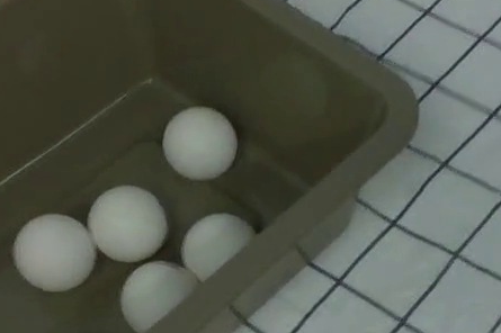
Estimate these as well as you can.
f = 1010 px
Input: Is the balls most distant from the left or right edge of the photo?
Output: right
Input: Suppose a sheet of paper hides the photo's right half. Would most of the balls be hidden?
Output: no
